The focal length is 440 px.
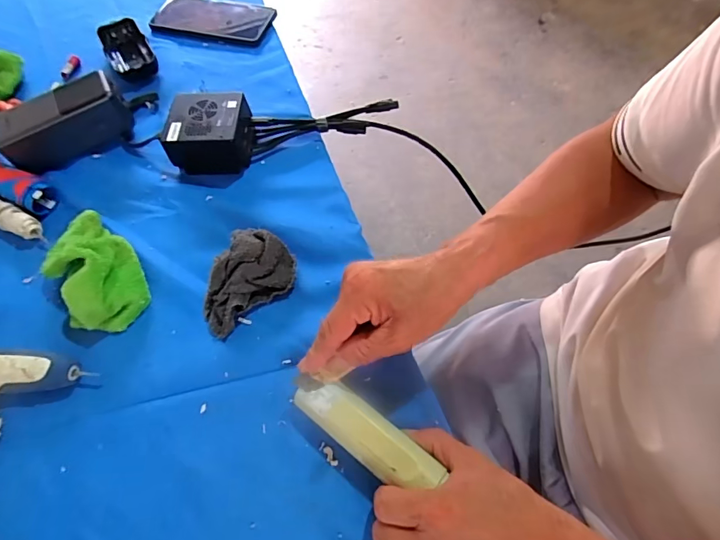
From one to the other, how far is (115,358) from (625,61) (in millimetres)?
1596

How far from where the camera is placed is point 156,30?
61.4cm

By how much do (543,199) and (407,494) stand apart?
0.791 feet

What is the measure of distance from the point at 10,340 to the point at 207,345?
0.18m

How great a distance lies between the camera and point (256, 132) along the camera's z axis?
49.4cm

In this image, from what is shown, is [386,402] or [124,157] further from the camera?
[124,157]

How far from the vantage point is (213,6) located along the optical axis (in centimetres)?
63.2

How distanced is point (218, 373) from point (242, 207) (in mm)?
167

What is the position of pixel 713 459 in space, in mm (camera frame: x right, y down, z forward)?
(225, 121, 277)

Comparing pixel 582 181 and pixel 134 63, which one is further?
pixel 134 63

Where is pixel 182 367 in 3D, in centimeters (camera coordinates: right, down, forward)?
(-15.2, 8.4, 38.5)

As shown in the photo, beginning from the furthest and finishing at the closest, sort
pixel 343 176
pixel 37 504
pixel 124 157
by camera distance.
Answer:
pixel 343 176, pixel 124 157, pixel 37 504

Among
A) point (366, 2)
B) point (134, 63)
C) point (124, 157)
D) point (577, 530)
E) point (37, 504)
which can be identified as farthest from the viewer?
point (366, 2)

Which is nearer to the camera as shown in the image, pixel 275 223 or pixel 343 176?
pixel 275 223

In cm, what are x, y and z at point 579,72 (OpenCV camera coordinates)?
(69.0, -62.1, 137.7)

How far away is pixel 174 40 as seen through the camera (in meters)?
0.60

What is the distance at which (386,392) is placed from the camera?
0.36 metres

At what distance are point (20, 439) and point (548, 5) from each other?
182.8 centimetres

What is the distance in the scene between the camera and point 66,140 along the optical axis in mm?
487

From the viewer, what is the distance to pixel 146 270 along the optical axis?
0.43 meters

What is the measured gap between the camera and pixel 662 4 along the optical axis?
1445 millimetres

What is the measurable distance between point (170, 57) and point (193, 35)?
5.0 cm

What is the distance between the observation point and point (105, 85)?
483 mm
